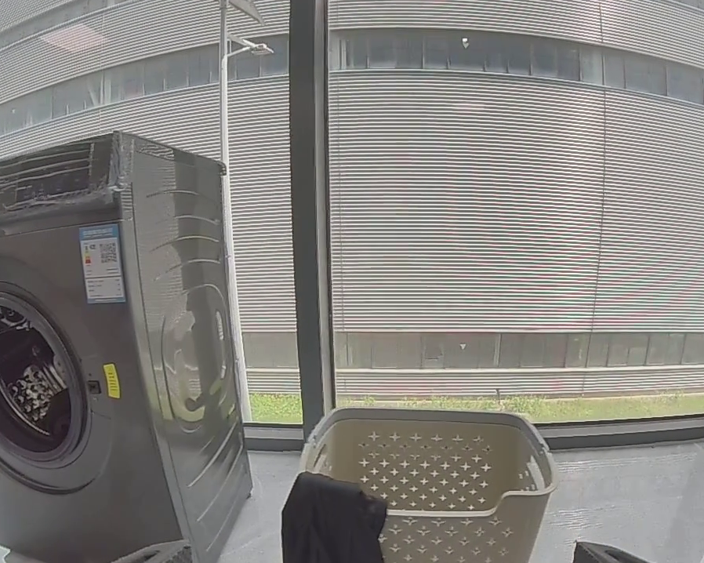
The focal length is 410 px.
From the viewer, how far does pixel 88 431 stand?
0.591 meters

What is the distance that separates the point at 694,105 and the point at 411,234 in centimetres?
100.6

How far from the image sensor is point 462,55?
3.381 feet

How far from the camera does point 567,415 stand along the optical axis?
1192 mm

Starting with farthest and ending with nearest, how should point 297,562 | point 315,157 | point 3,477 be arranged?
point 315,157 → point 3,477 → point 297,562

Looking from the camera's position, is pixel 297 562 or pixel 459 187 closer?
pixel 297 562

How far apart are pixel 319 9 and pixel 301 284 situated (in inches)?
28.34

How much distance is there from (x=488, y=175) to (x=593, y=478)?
3.007 feet

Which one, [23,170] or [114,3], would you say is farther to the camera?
[114,3]

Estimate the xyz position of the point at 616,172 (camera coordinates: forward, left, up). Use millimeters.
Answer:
(1055, -763, 342)

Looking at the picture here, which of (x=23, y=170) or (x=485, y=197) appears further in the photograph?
(x=485, y=197)

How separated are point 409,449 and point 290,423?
2.057 feet

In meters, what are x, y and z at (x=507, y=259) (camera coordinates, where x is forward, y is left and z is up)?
(1.117, -0.439, 0.070)

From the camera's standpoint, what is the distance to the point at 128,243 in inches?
21.39

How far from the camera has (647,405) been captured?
3.840 ft

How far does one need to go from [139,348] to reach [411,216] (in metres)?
0.780

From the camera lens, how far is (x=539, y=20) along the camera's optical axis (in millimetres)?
993

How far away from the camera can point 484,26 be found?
3.305 feet

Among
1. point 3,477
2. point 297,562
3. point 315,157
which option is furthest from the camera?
point 315,157

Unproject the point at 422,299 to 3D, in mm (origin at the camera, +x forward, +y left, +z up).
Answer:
(1154, -202, -51)

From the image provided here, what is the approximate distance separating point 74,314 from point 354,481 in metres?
0.598

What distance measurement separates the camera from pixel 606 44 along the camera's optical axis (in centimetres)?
99.0

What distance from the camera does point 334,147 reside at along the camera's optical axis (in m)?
1.092
